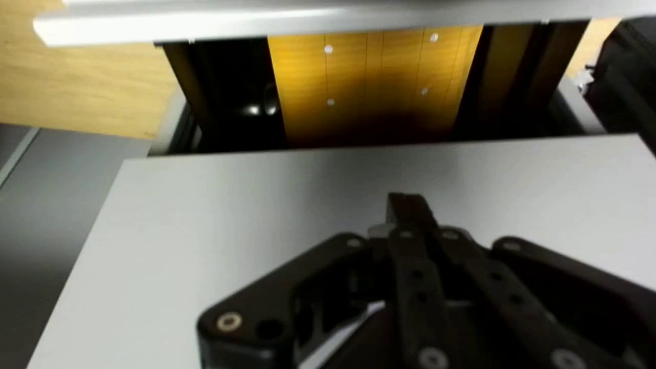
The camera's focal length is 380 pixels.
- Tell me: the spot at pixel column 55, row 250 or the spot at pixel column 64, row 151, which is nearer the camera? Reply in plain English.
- Checking the spot at pixel column 55, row 250 against the spot at pixel column 64, row 151, the one with less depth is the spot at pixel column 55, row 250.
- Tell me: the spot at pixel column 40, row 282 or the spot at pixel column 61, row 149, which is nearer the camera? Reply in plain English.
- Checking the spot at pixel column 40, row 282 against the spot at pixel column 61, row 149, the one with less depth is the spot at pixel column 40, row 282.
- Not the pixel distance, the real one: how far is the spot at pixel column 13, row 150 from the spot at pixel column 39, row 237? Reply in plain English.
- The actual distance between the spot at pixel column 13, row 150 and the spot at pixel column 39, row 237 is close to 27.7 cm.
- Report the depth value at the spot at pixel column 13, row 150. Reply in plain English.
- From the lens, the spot at pixel column 13, row 150 is about 101.4 cm away.
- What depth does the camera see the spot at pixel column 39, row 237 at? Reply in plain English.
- The camera sees the spot at pixel column 39, row 237 at a depth of 92.2 cm.
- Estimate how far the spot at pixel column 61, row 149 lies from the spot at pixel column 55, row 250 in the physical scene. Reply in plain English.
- Between the spot at pixel column 55, row 250 and the spot at pixel column 61, row 149, the distance is 31.1 cm.
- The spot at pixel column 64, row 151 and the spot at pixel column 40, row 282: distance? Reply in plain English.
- A straight line from the spot at pixel column 64, row 151 to the spot at pixel column 40, row 282 would be 38.2 cm long.
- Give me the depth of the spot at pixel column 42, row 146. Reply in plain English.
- From where the picture was taken, the spot at pixel column 42, row 146 is about 104.7 cm away.
